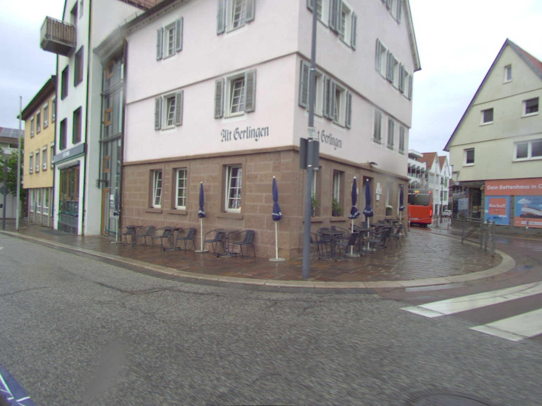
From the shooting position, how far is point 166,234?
1184cm

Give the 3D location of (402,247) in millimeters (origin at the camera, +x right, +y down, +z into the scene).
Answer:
(4317, 1414, 11199)

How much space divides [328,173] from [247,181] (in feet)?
8.17

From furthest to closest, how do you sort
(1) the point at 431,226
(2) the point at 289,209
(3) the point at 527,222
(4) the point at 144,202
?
(1) the point at 431,226, (3) the point at 527,222, (4) the point at 144,202, (2) the point at 289,209

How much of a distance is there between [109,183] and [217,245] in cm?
984

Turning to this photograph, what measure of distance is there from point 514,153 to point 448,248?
1393cm

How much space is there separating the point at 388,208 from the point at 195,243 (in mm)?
8598

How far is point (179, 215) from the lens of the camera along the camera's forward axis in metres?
11.6

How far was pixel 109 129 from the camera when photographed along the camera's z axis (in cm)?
1681

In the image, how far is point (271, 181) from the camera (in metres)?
9.20

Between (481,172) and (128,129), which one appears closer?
(128,129)

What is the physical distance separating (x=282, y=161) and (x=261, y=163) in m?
0.74

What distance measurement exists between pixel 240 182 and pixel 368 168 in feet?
16.6

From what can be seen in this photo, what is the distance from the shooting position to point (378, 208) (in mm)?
13684

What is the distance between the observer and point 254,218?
374 inches

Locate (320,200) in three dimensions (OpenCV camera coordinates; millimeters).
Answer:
(1471, -69, 9999)

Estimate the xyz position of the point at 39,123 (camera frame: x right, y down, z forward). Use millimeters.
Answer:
(-19861, -6650, 28519)

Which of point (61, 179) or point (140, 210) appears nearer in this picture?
point (140, 210)

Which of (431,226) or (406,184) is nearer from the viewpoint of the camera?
(406,184)

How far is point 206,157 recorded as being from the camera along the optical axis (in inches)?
425

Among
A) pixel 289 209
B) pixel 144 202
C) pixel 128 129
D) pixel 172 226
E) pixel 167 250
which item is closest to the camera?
pixel 289 209

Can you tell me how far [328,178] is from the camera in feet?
33.9

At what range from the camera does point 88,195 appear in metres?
16.3
